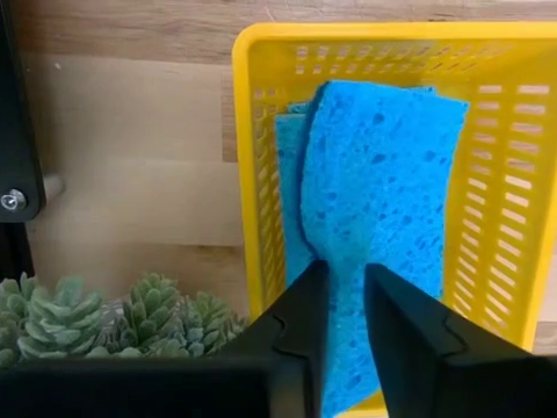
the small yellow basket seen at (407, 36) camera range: 11 centimeters.
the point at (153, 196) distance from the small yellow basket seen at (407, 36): 13 centimeters.
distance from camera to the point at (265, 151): 14 centimeters.
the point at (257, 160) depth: 13 centimeters.
